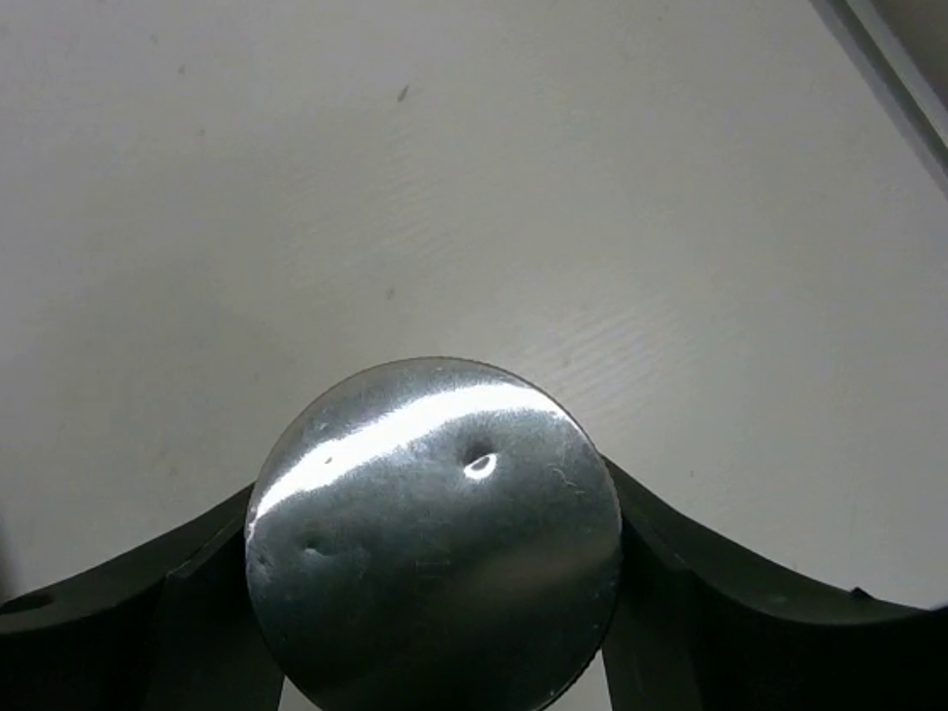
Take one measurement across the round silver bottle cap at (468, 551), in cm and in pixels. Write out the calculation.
Real span ≈ 5.4 cm
Opposite edges: (246, 551), (619, 551)
Span in the image = 619 - 246 = 373 px
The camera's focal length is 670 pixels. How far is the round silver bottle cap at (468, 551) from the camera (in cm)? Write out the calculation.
Depth = focal length × real span / span in the image = 670 × 5.4 / 373 = 9.7 cm
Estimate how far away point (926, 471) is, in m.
0.259
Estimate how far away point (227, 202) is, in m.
0.276
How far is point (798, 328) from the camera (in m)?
0.270
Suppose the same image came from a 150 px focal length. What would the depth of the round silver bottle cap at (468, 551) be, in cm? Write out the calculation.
Depth = focal length × real span / span in the image = 150 × 5.4 / 373 = 2.2 cm
